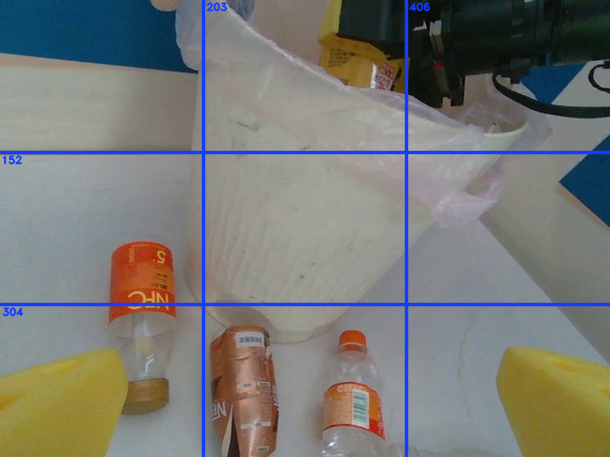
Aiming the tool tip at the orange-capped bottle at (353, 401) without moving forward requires 1.6 inches right and 8.4 inches down.
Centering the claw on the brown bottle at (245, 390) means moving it 2.1 inches left and 7.3 inches down.
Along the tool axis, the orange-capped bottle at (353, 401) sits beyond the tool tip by 6.6 inches.
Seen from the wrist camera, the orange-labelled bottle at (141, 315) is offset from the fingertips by 5.8 inches left.
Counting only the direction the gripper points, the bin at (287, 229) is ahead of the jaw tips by 6.9 inches.
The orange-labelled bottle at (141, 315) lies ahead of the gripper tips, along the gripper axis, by 7.6 inches.
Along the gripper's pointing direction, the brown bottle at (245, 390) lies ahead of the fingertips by 6.0 inches.
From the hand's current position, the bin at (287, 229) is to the left.
